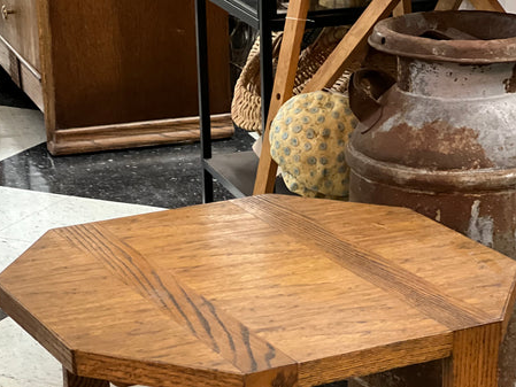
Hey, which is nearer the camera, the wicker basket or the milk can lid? the milk can lid
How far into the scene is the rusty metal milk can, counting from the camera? 2.50 m
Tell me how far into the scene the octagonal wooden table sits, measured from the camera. 2.04 m
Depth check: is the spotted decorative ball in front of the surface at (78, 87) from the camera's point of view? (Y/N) Y
